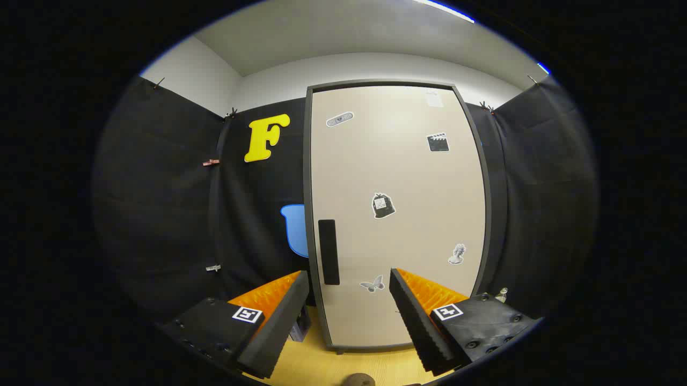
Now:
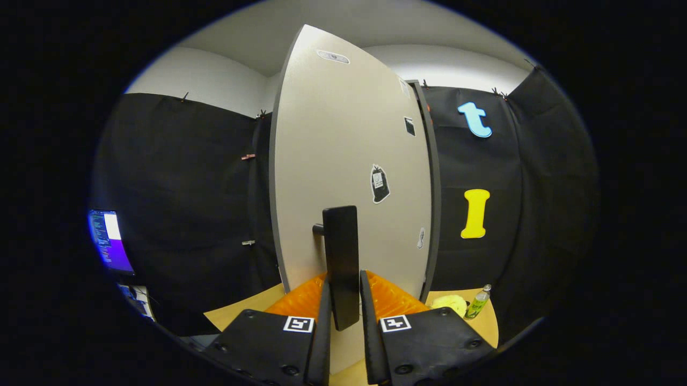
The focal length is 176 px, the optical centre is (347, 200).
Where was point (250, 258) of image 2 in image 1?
[218, 285]
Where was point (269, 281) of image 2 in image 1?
hidden
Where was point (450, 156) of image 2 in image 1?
hidden
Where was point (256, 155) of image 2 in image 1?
[221, 162]
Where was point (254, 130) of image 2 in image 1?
[221, 131]
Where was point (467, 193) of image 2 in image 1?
hidden
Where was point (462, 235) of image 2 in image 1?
hidden
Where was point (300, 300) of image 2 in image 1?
on the gripper
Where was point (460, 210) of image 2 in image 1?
hidden
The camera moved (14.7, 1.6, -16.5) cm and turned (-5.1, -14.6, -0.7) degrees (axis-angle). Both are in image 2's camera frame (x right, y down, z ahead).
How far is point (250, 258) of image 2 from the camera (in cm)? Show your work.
In image 1: (218, 285)
Lens distortion: too large to triangulate
Depth by eye ~ 107.9 cm
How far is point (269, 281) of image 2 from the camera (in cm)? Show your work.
In image 1: hidden, so can't triangulate
Depth by eye ~ 110.4 cm
